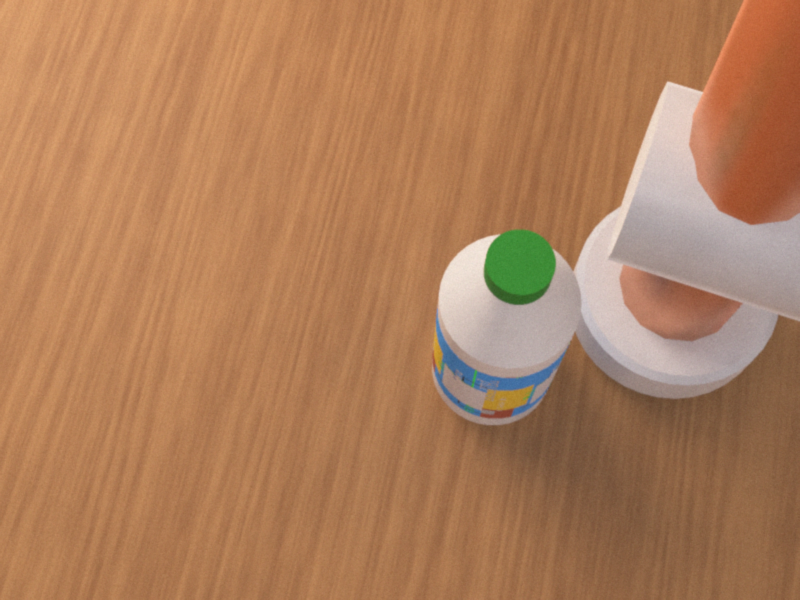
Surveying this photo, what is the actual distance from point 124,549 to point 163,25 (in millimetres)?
318

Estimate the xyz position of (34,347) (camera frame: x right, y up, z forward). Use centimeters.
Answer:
(-20.3, -2.6, 64.2)

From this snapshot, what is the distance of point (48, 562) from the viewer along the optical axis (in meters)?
0.603

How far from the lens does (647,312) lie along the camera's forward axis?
59.3cm

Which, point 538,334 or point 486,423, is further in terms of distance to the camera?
point 486,423

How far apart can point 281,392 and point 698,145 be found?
271 mm

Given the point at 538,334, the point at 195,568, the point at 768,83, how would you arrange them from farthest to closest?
the point at 195,568 > the point at 538,334 > the point at 768,83

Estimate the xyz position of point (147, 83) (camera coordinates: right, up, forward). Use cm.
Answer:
(-15.3, 13.1, 69.9)

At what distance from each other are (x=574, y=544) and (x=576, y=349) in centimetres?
10.7

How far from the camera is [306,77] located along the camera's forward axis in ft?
2.298

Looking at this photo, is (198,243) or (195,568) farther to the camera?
(198,243)

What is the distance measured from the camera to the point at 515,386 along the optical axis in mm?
555

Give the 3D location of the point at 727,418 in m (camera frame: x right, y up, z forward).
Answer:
(0.178, -0.065, 0.630)

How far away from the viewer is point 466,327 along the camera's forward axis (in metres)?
0.522

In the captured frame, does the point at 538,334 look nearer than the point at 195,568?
Yes

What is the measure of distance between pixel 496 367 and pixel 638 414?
0.455ft

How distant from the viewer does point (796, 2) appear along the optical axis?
15.37 inches

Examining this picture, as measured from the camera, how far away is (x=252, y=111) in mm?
693

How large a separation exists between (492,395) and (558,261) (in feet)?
0.265

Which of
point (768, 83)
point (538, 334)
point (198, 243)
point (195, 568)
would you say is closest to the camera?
point (768, 83)

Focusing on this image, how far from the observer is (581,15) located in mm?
716

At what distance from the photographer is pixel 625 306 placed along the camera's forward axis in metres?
0.615

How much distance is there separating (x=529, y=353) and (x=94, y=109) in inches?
12.87
